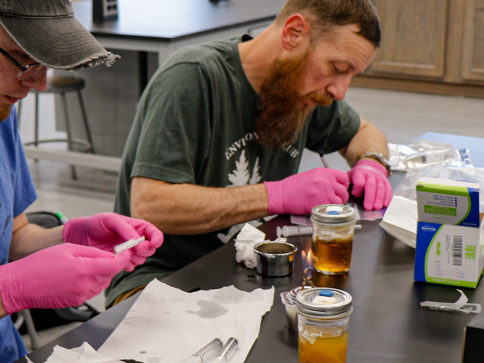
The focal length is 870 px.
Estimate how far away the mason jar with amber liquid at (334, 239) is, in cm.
135.3
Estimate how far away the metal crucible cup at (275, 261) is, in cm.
135.3
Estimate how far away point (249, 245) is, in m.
1.414
